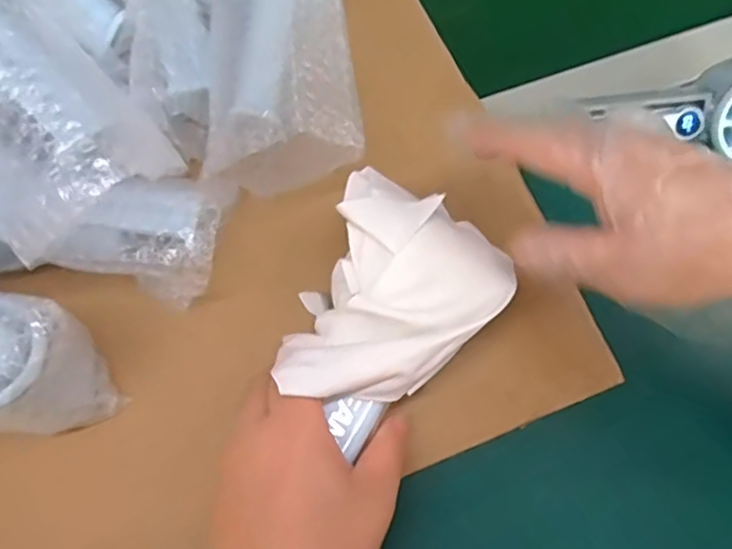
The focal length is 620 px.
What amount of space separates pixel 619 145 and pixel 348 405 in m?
0.18

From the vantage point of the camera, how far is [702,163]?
25.6cm

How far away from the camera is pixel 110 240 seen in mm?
343

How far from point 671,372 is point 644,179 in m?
0.16

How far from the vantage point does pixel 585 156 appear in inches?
10.71

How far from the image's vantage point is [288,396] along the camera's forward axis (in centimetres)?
28.7

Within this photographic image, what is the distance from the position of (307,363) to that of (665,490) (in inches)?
9.18

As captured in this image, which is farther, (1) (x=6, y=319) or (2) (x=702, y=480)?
(2) (x=702, y=480)

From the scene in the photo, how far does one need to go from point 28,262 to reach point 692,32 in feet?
1.52

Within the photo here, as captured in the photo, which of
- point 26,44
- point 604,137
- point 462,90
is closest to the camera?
point 604,137

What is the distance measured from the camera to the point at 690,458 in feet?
1.15

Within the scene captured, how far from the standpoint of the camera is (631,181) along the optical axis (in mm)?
259

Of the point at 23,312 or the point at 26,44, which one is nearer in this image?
the point at 23,312

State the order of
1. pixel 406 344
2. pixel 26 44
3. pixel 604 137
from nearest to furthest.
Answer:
pixel 604 137 → pixel 406 344 → pixel 26 44

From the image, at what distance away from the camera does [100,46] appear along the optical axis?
1.231 ft

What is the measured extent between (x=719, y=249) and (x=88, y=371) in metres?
0.31

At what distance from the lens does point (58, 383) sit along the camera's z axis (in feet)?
1.02

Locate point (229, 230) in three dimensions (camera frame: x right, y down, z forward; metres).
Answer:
(-0.083, -0.025, 0.386)

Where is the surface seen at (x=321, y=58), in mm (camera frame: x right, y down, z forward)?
(-24, -119, 363)

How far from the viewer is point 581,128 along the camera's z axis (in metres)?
0.28

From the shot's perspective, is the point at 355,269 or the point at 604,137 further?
the point at 355,269

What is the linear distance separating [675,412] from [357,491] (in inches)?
8.24

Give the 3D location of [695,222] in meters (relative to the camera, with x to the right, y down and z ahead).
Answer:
(0.134, -0.020, 0.247)
